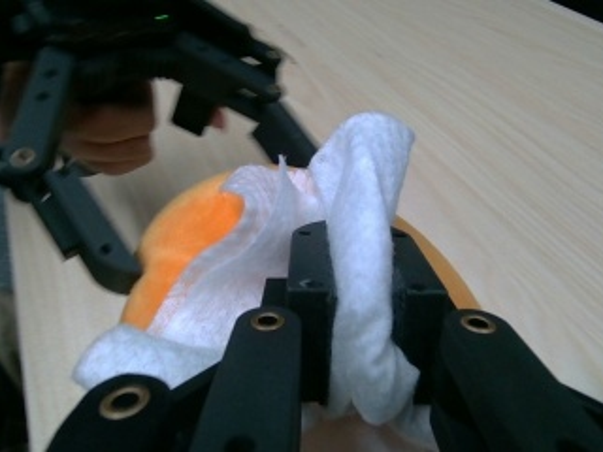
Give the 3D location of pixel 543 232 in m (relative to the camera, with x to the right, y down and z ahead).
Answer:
(0.154, 0.004, 0.257)

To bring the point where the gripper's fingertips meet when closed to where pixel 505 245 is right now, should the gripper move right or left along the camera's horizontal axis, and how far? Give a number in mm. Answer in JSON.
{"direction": "right", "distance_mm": 116}

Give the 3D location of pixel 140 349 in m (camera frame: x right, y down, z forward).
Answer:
(-0.036, 0.027, 0.091)

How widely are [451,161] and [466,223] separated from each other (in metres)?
0.061

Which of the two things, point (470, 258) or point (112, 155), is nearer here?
point (112, 155)

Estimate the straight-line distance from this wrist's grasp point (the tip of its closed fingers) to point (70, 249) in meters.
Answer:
0.081

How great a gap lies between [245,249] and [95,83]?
106 millimetres

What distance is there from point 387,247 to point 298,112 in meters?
0.279

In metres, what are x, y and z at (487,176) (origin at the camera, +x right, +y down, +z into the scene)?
(0.133, -0.036, 0.291)

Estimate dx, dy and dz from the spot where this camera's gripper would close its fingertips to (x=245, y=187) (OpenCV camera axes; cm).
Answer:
(-2.6, -1.7, 0.4)

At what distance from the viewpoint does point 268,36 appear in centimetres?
43.5

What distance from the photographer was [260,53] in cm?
18.7

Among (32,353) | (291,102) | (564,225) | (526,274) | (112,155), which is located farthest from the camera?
(291,102)

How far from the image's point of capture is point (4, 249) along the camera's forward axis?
108.1 cm

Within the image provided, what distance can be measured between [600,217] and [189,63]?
26.7cm

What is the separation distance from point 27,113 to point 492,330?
14.4cm

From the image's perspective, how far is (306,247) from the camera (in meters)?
0.091

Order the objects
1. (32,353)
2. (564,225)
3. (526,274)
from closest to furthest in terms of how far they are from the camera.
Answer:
(32,353), (526,274), (564,225)

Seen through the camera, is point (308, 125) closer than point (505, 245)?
No

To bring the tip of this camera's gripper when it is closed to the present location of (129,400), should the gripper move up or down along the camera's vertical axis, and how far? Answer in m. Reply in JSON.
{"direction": "down", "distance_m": 0.018}

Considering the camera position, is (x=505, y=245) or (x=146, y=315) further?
(x=505, y=245)

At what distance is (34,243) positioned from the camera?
260 mm

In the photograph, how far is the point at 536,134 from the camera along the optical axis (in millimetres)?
321

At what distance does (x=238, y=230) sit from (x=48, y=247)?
0.685 feet

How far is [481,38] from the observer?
1.395ft

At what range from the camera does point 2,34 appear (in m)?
0.142

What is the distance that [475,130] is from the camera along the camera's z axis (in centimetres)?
32.5
